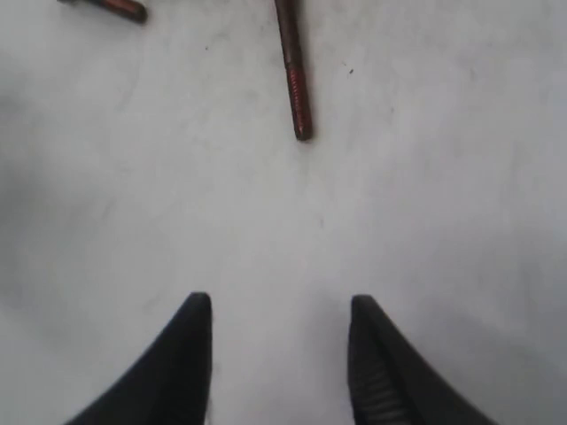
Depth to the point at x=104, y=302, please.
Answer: about 20.4 cm
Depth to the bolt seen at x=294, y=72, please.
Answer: about 16.7 cm
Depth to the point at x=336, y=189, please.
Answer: about 16.2 cm
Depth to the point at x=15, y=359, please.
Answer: about 22.3 cm
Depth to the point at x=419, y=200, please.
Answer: about 15.1 cm
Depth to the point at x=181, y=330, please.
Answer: about 9.3 cm
